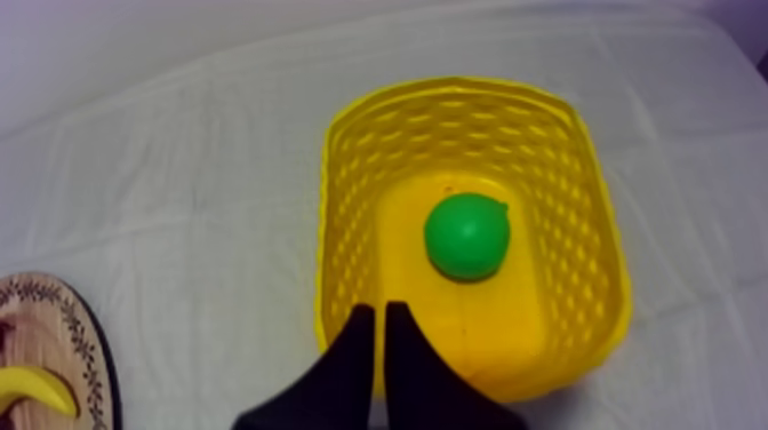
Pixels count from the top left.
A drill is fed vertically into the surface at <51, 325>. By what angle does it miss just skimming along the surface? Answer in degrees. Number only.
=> 82
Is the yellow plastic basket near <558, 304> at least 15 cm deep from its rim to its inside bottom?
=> No.
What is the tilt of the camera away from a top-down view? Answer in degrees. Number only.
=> 29
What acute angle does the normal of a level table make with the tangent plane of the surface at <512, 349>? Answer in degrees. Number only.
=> 85
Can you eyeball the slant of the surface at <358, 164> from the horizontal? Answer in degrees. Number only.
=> 78
